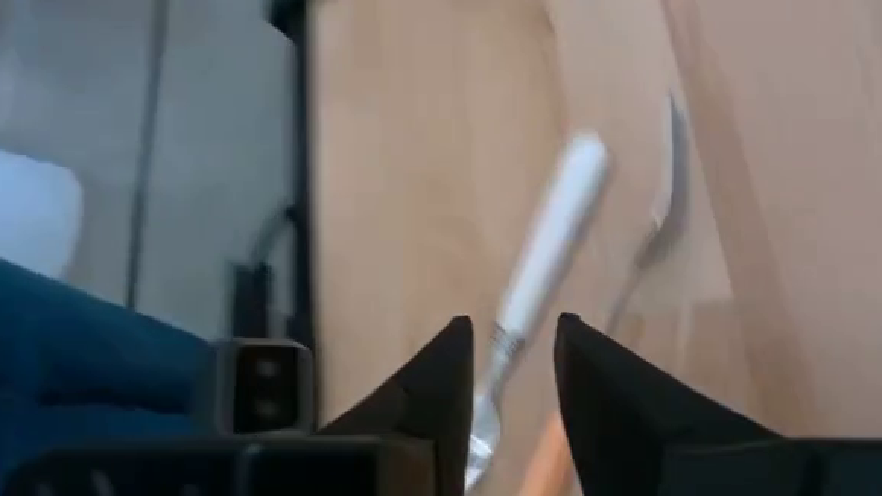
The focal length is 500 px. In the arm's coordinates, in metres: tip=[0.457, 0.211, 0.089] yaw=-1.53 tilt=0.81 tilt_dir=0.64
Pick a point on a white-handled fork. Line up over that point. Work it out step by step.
White-handled fork: at (549, 241)
Spot straight below the gripper: (624, 355)
Error right in the image ≈ -0.024 m
Error up in the image ≈ 0.045 m
Image right, in the arm's axes = (cos(yaw), sin(yaw)) = (cos(-1.53), sin(-1.53)) = (0.041, -0.999)
Image up, in the arm's axes = (-sin(yaw), cos(yaw)) = (0.999, 0.041)
Move = error right × image right + error up × image up = -0.024 × (0.041, -0.999) + 0.045 × (0.999, 0.041) = (0.044, 0.026) m
Goal = tip + move = (0.457, 0.211) + (0.044, 0.026) = (0.501, 0.237) m
Length of the move = √(0.044² + 0.026²) = 0.051 m
Lined up already (within 0.02 m)? 0.051 ≥ 0.02, so no
